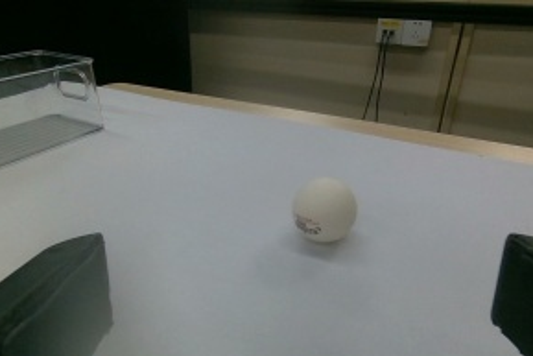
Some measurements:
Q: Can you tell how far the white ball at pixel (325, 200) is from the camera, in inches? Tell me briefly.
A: In this image, the depth of the white ball at pixel (325, 200) is roughly 9.3 inches.
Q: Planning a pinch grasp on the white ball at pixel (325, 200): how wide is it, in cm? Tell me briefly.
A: The width across the white ball at pixel (325, 200) works out to 3.7 centimetres.
